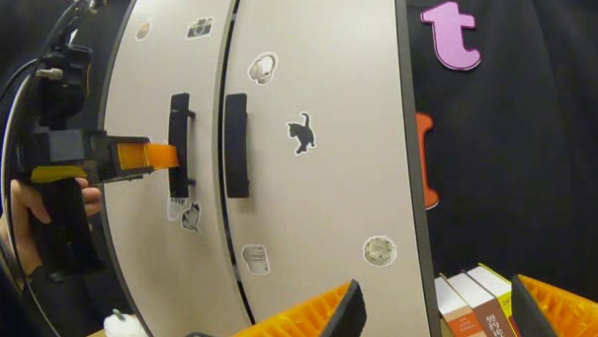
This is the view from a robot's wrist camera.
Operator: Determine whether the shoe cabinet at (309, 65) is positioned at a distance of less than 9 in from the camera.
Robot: no
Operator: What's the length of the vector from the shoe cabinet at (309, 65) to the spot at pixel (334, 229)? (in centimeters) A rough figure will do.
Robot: I get 26 cm.
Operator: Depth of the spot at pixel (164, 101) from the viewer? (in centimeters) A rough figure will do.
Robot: 48 cm or so.
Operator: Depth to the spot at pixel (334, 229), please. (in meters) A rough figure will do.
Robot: Its depth is about 0.41 m.
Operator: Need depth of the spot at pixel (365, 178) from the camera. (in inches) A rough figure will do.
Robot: The depth is 16 in.
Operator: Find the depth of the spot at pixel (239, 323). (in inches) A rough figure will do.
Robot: The depth is 18 in.
